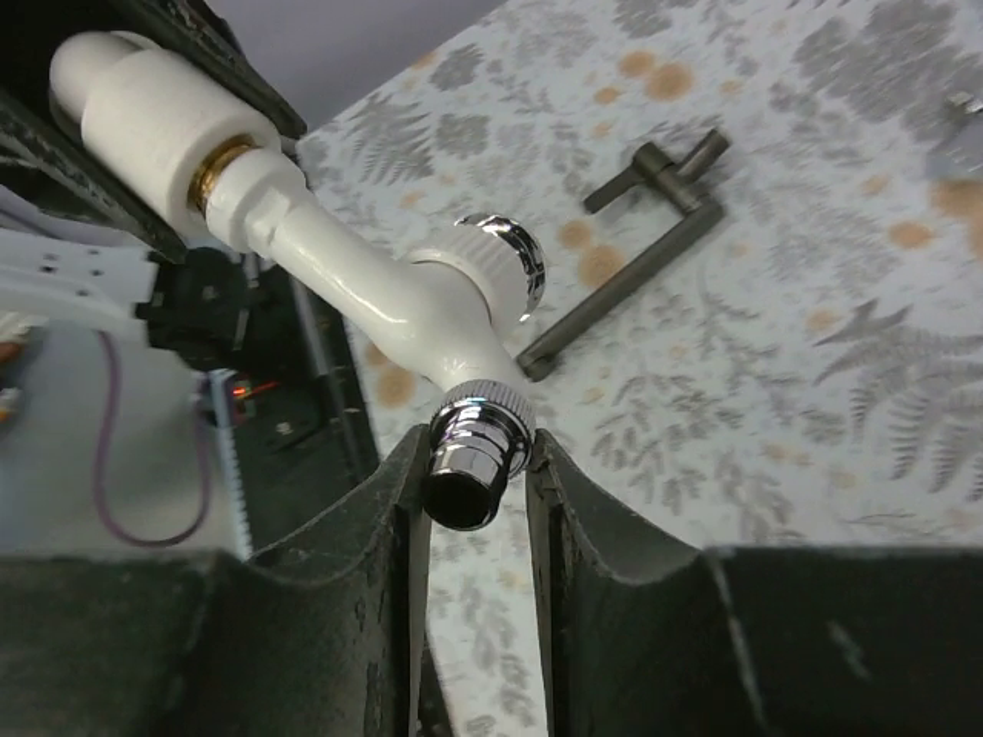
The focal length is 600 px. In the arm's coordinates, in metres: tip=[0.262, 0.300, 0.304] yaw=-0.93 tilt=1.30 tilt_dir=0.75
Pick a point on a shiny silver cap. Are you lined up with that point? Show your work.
Shiny silver cap: at (483, 426)
Spot straight below the gripper: (480, 441)
Gap right in the image ≈ 0.010 m
Gap up in the image ≈ -0.004 m
Image right, in the arm's axes = (cos(yaw), sin(yaw)) = (cos(-0.93), sin(-0.93)) = (0.598, -0.802)
Image up, in the arm's axes = (-sin(yaw), cos(yaw)) = (0.802, 0.598)
Move = gap right × image right + gap up × image up = 0.010 × (0.598, -0.802) + (-0.004) × (0.802, 0.598) = (0.003, -0.010) m
New position = tip + move = (0.262, 0.300) + (0.003, -0.010) = (0.265, 0.290) m
Distance to move = √(0.003² + (-0.010)²) = 0.010 m
Lined up (within 0.02 m)? 0.010 < 0.02, so yes
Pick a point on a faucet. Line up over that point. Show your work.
Faucet: at (178, 138)
Spot straight below the gripper: (480, 441)
Gap right in the image ≈ -0.048 m
Gap up in the image ≈ 0.062 m
Image right, in the arm's axes = (cos(yaw), sin(yaw)) = (cos(-0.93), sin(-0.93)) = (0.598, -0.802)
Image up, in the arm's axes = (-sin(yaw), cos(yaw)) = (0.802, 0.598)
Move = gap right × image right + gap up × image up = -0.048 × (0.598, -0.802) + 0.062 × (0.802, 0.598) = (0.021, 0.076) m
New position = tip + move = (0.262, 0.300) + (0.021, 0.076) = (0.283, 0.376) m
Distance to move = √(0.021² + 0.076²) = 0.079 m
Lined up already (within 0.02 m)? 0.079 ≥ 0.02, so no
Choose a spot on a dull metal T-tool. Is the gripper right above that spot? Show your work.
Dull metal T-tool: at (653, 169)
Spot straight below the gripper: (480, 441)
Gap right in the image ≈ 0.041 m
Gap up in the image ≈ 0.279 m
Image right, in the arm's axes = (cos(yaw), sin(yaw)) = (cos(-0.93), sin(-0.93)) = (0.598, -0.802)
Image up, in the arm's axes = (-sin(yaw), cos(yaw)) = (0.802, 0.598)
Move = gap right × image right + gap up × image up = 0.041 × (0.598, -0.802) + 0.279 × (0.802, 0.598) = (0.248, 0.134) m
New position = tip + move = (0.262, 0.300) + (0.248, 0.134) = (0.510, 0.434) m
Distance to move = √(0.248² + 0.134²) = 0.282 m
Lined up (within 0.02 m)? 0.282 ≥ 0.02, so no
